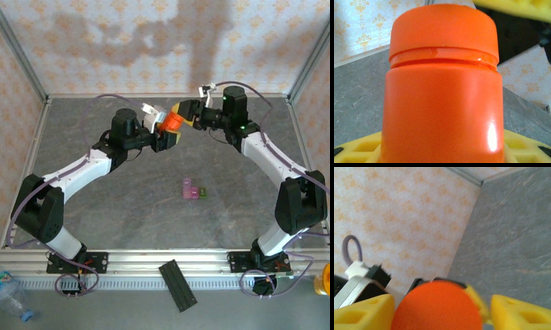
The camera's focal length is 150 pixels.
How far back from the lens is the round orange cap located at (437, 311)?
Approx. 82 mm

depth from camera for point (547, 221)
Approx. 359 mm

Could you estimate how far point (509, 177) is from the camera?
Approx. 544 mm

